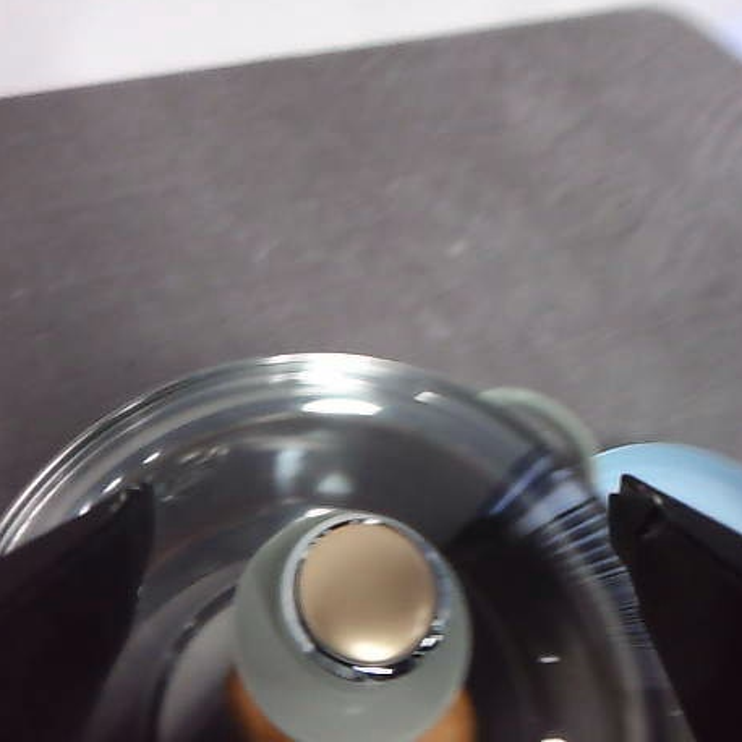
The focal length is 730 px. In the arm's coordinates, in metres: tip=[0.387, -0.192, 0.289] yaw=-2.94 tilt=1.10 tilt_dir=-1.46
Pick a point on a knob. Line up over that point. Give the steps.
Knob: at (353, 614)
Going straight down, the gripper lands at: (329, 667)
Gap right in the picture ~ 0.006 m
Gap up in the picture ~ 0.013 m
Picture right, in the arm's axes = (cos(yaw), sin(yaw)) = (cos(-2.94), sin(-2.94)) = (-0.980, -0.200)
Picture up, in the arm's axes = (-sin(yaw), cos(yaw)) = (0.200, -0.980)
Move = gap right * picture right + gap up * picture up = 0.006 * (-0.980, -0.200) + 0.013 * (0.200, -0.980) = (-0.003, -0.014) m
Goal = tip + move = (0.387, -0.192) + (-0.003, -0.014) = (0.384, -0.206) m
Length of the move = sqrt((-0.003)**2 + (-0.014)**2) = 0.014 m
Lined up already (within 0.02 m)? 0.014 < 0.02, so yes
